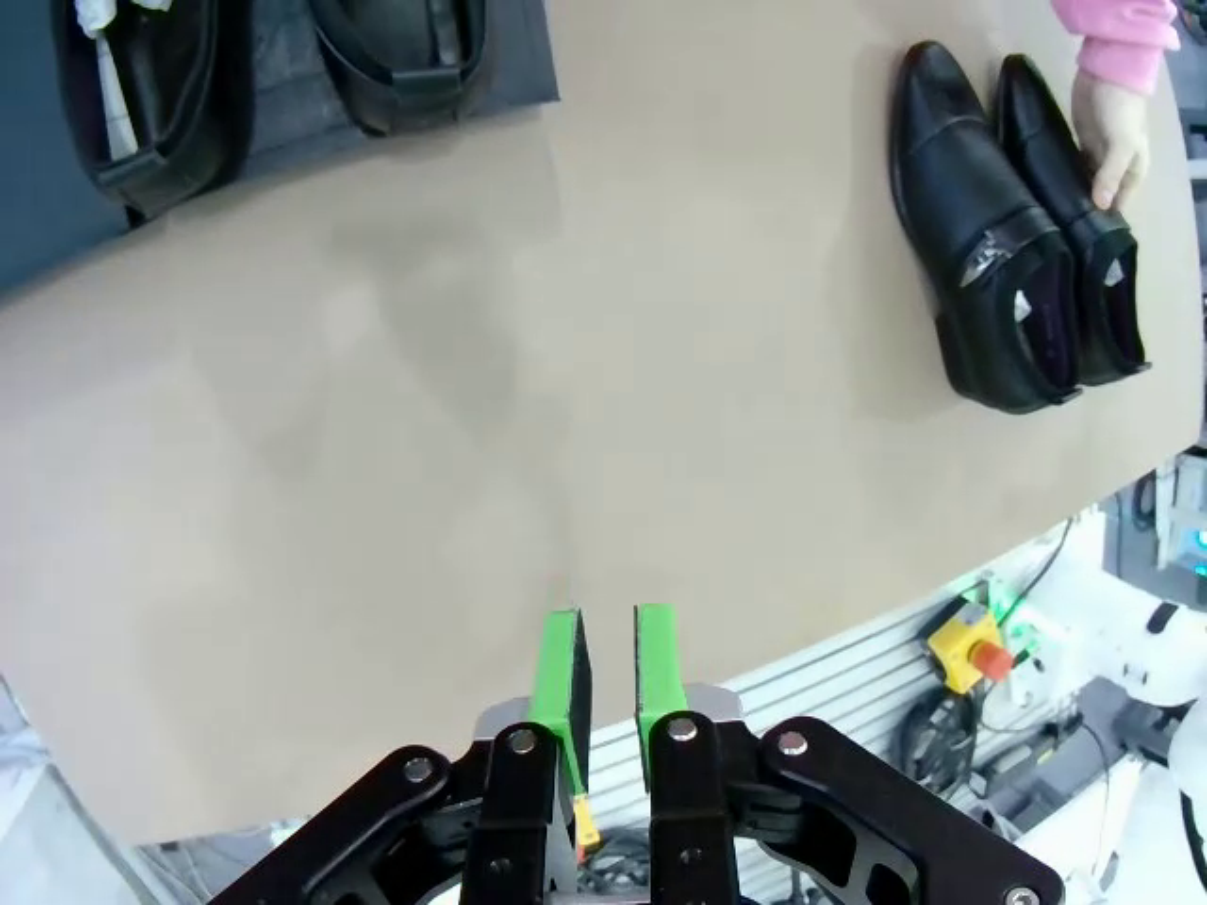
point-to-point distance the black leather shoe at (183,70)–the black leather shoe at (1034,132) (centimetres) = 54.3
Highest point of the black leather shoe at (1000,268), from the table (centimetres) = 9.0
